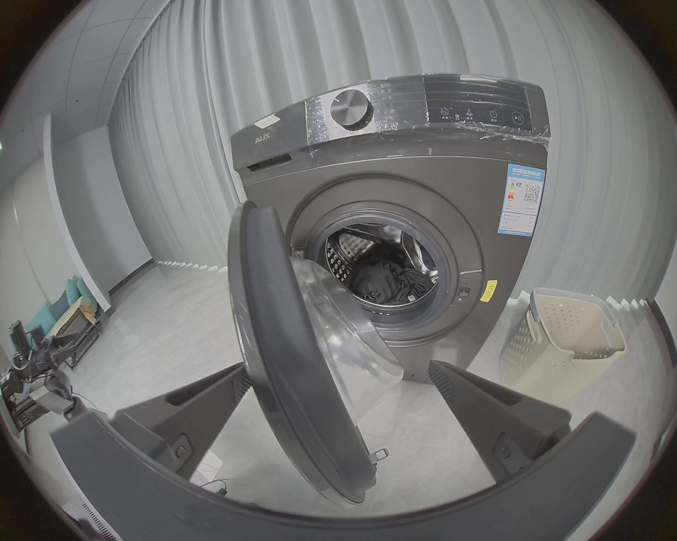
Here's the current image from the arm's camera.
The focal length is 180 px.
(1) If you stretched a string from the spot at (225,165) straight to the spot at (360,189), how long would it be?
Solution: Roughly 107 cm.
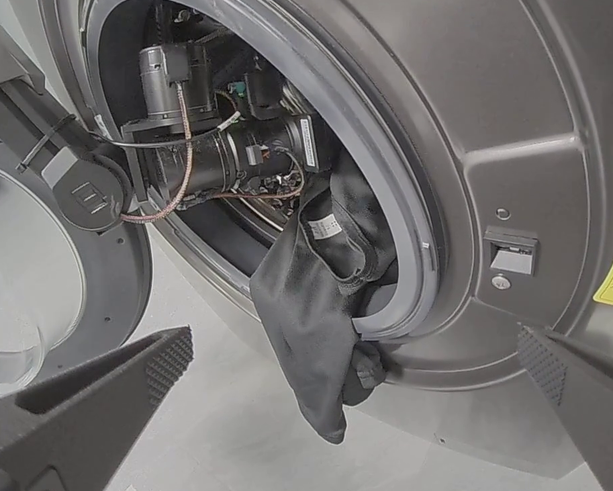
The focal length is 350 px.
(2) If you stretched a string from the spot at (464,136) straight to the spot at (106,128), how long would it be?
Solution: Roughly 36 cm.
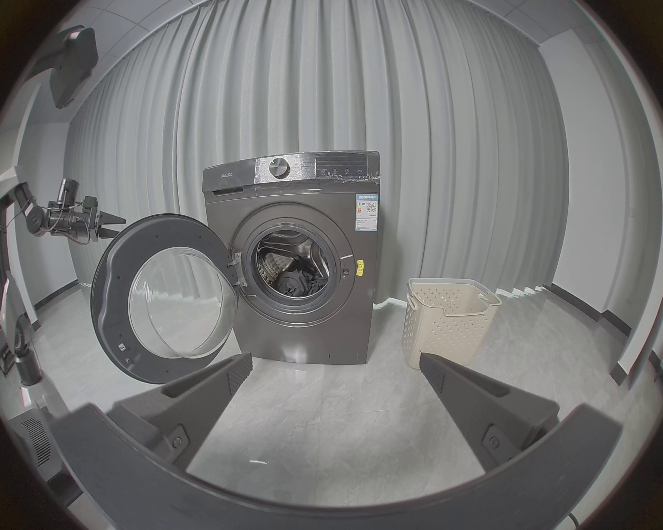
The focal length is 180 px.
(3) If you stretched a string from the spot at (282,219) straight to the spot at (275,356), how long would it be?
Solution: Roughly 61 cm.
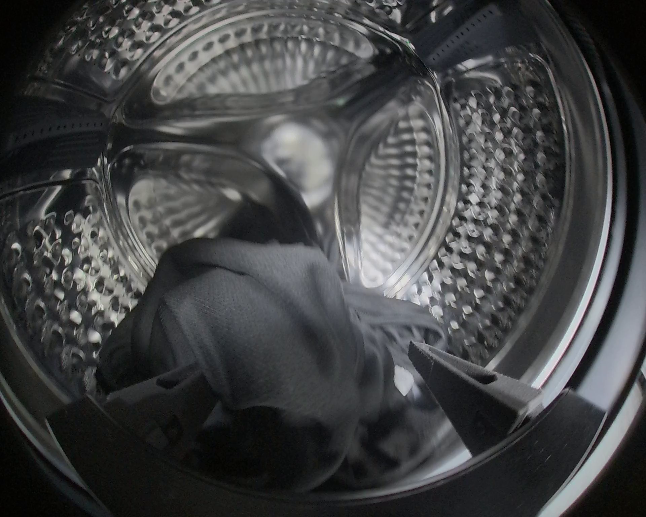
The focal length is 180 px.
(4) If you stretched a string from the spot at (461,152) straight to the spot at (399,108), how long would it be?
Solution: Roughly 11 cm.
